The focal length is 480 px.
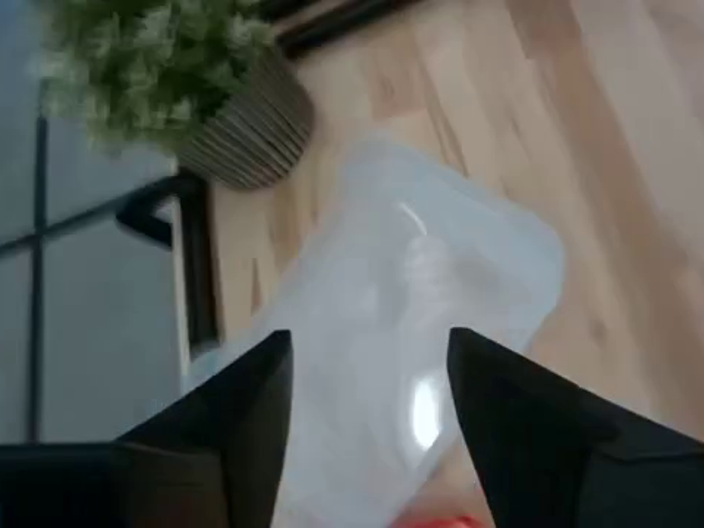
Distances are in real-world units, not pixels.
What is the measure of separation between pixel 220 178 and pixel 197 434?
1.288 ft

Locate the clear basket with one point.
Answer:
[398,294]

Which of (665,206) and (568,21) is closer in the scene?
(665,206)

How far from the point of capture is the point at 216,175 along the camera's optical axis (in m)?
0.417

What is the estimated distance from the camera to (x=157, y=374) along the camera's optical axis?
4.924ft

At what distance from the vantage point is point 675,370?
305 millimetres

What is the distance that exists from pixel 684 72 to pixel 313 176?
0.948 ft

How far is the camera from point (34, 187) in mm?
1996

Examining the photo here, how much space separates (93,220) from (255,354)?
1975mm

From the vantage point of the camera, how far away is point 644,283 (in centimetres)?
32.2

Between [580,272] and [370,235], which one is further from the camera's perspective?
[370,235]

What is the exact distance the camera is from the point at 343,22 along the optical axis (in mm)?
456

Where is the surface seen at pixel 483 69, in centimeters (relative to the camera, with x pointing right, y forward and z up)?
(10.8, 40.0, 16.1)

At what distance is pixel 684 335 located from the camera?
308 millimetres

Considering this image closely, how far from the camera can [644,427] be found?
65mm

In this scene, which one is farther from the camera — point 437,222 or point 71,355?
point 71,355

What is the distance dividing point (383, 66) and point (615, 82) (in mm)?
188

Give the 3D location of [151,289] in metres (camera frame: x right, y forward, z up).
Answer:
(-0.691, 1.596, -0.088)
